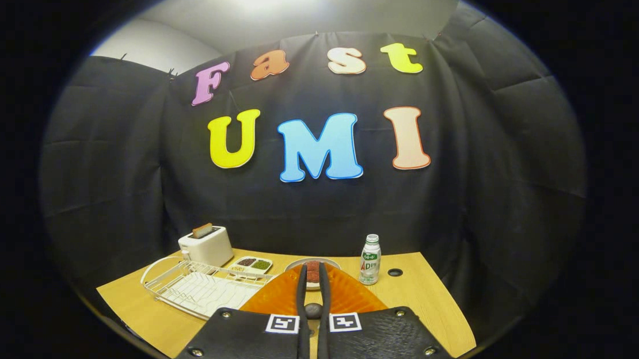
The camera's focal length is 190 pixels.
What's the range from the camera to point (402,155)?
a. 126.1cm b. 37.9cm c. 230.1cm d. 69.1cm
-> d
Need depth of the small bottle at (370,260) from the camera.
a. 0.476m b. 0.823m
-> a
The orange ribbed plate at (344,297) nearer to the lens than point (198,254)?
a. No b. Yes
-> b
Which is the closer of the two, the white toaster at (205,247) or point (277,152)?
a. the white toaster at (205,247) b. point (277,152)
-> a
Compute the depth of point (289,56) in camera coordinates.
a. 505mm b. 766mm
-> b
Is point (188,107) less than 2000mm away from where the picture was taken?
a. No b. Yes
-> b
